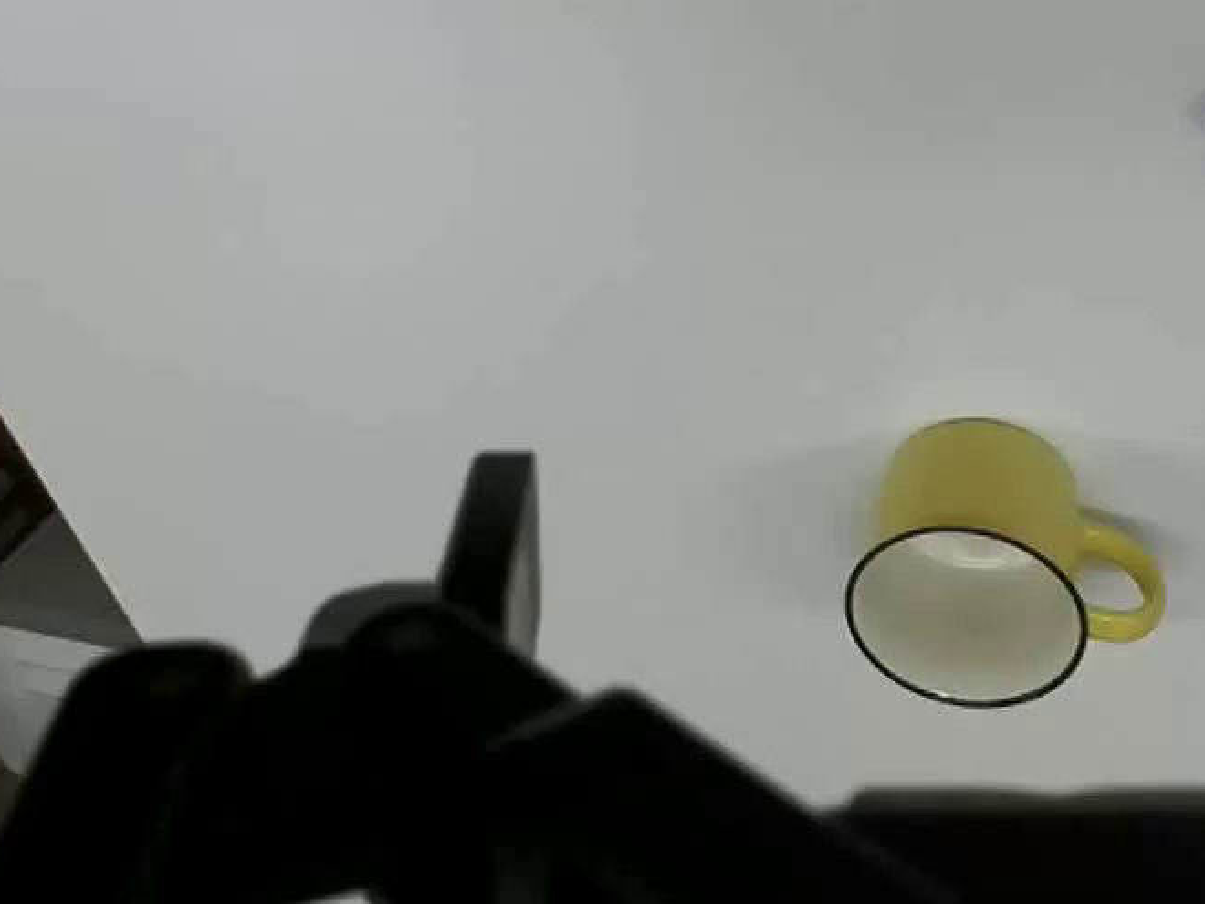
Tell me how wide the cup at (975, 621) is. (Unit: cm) Roughly 11.1 cm.
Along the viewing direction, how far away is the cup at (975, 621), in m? Roughly 0.606 m.
